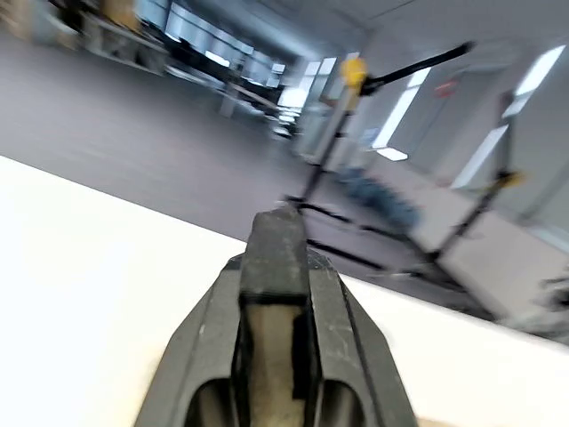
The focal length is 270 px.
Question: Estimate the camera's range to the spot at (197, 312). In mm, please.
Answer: around 67 millimetres

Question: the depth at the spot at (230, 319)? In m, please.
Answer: around 0.064 metres

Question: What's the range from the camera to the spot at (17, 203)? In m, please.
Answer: around 0.323 metres

